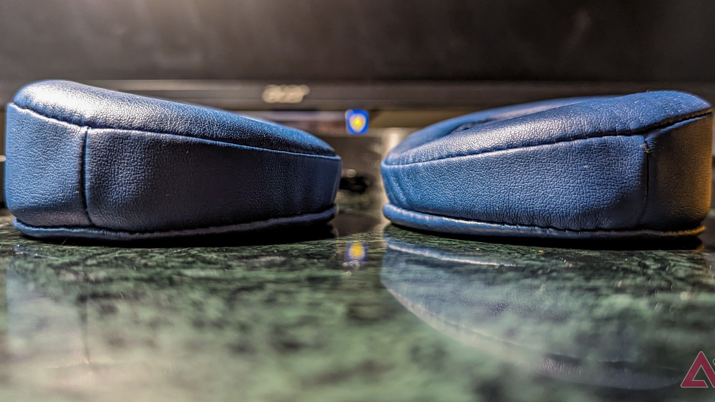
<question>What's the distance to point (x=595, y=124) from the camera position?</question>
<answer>It's 13.8 cm away.</answer>
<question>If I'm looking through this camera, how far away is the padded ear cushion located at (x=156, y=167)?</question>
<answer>It's roughly 13.6 cm from the lens.</answer>
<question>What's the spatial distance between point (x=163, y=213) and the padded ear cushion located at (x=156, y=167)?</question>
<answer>Around 1.3 cm, point to point.</answer>
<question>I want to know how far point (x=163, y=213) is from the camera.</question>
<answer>14.1 cm or so.</answer>
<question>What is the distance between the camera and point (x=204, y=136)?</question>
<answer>Point (x=204, y=136) sits about 14.0 cm away.</answer>
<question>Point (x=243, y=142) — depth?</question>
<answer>Somewhere near 14.5 cm.</answer>
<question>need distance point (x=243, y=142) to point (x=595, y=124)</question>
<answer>Close to 9.1 cm.</answer>
